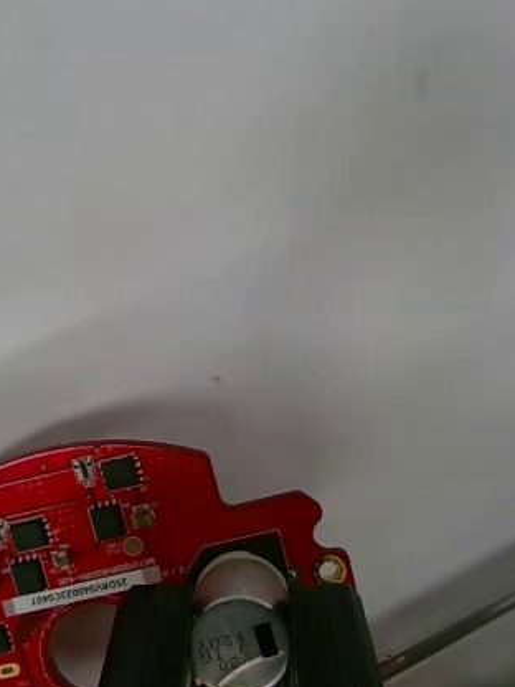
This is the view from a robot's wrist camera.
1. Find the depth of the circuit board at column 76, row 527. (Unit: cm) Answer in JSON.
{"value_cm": 11.8}
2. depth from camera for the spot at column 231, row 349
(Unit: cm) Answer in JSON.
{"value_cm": 12.7}
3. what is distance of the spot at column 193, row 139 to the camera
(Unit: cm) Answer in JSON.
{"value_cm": 11.2}
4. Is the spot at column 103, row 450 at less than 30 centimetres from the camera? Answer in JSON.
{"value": true}
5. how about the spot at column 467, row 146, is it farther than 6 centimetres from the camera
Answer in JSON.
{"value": true}
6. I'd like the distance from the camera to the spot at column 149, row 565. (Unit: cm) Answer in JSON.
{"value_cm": 12.1}
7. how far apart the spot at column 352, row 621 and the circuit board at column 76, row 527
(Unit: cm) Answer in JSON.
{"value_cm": 5.0}
